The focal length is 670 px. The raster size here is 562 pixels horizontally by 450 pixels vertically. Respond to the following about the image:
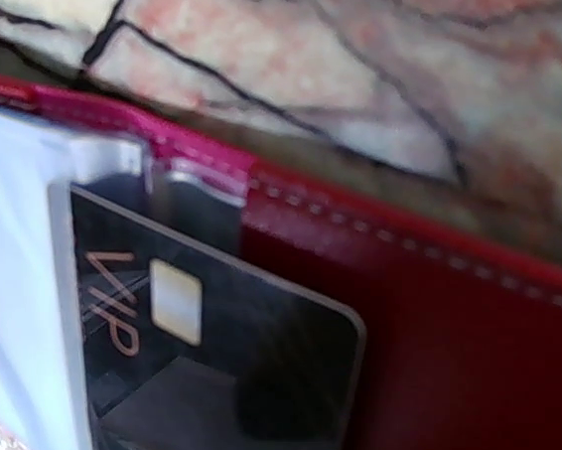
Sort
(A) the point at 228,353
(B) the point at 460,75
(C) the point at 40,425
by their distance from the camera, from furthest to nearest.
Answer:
(C) the point at 40,425
(A) the point at 228,353
(B) the point at 460,75

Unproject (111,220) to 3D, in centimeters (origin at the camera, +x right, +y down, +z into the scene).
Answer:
(-2.4, -0.1, 9.3)

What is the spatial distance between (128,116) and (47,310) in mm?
43

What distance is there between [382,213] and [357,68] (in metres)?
0.016

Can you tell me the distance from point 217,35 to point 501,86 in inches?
1.45

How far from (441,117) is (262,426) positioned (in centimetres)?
5.0

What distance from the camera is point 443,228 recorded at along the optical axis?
0.070 meters

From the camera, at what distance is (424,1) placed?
2.54 inches

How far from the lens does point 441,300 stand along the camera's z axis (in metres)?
0.072

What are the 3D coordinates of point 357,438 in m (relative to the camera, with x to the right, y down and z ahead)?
(0.011, 0.029, 0.087)

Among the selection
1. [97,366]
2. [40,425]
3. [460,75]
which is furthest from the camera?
[40,425]

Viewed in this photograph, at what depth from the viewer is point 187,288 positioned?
0.294 ft

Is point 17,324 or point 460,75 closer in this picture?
point 460,75

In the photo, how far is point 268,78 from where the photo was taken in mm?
80

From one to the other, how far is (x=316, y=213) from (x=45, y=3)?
0.059 m

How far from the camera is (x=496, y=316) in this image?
0.226 ft

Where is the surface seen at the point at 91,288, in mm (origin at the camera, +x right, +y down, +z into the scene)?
(-30, 10, 103)

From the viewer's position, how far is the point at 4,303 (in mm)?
126

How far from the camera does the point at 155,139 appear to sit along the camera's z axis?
0.295ft

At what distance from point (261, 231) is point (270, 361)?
1.7 cm

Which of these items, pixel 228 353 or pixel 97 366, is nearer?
pixel 228 353

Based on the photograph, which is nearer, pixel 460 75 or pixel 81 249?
pixel 460 75

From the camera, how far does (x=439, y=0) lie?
0.209ft
